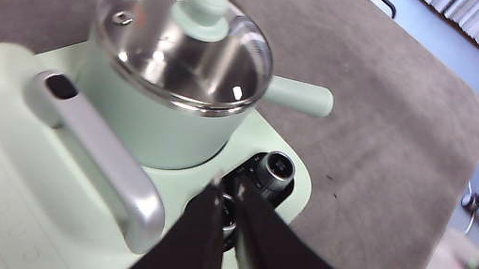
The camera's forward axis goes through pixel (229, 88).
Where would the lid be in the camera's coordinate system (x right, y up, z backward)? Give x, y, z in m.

(-0.046, 0.045, -0.338)

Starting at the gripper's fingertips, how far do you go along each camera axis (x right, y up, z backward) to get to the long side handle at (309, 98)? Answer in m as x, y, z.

(0.078, 0.020, -0.299)

